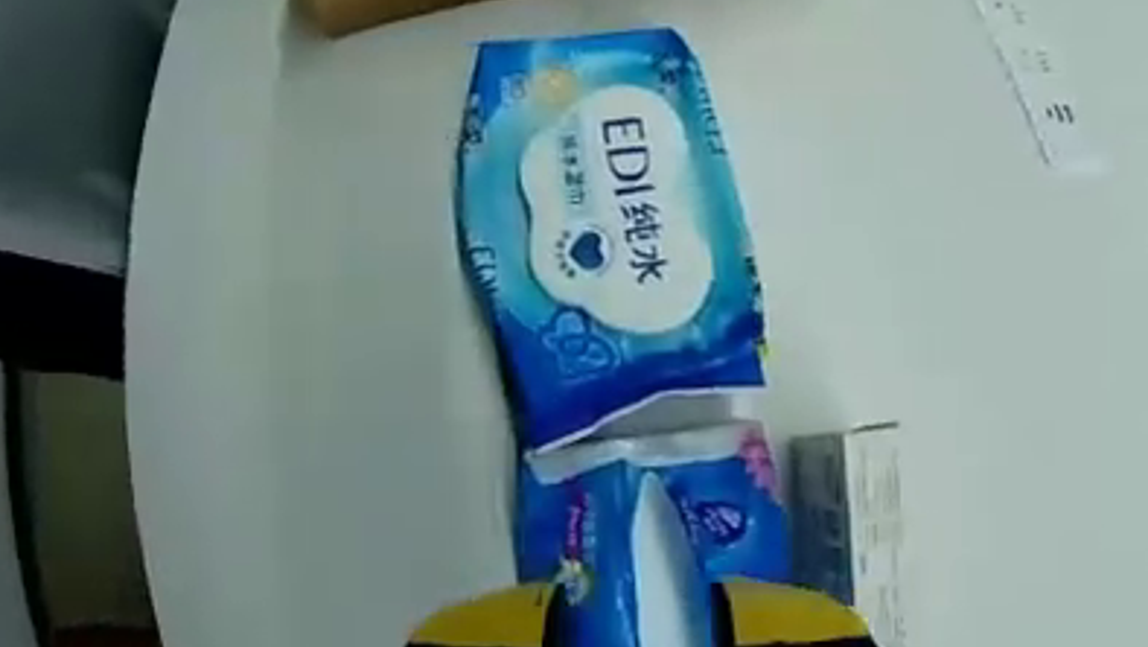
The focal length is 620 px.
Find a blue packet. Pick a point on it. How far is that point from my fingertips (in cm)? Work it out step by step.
Where the fingertips would meet: pixel (687, 566), depth ≈ 12.8 cm
Blue packet: pixel (607, 246), depth ≈ 25.0 cm
Forward = object depth − fingertip depth = 25.0 − 12.8 = 12.2 cm
Right of the fingertips ≈ -2.3 cm
Down from the fingertips ≈ -8.4 cm
Total distance = √(forward² + right² + down²) = √(12.2² + (-2.3)² + (-8.4)²) = 15.0 cm
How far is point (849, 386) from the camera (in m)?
0.278
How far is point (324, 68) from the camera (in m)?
0.302
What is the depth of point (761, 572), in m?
0.209
